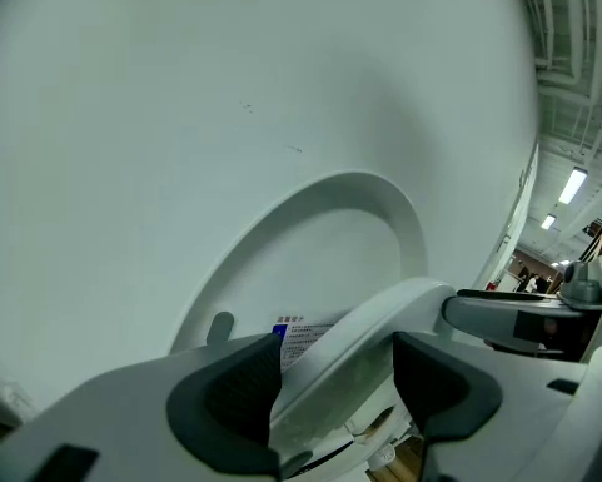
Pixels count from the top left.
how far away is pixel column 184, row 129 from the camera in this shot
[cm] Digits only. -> 13.9
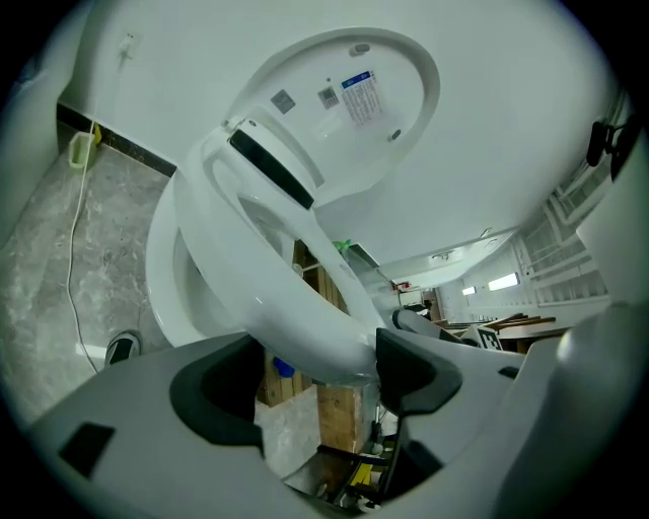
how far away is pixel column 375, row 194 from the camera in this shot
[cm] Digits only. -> 79.0
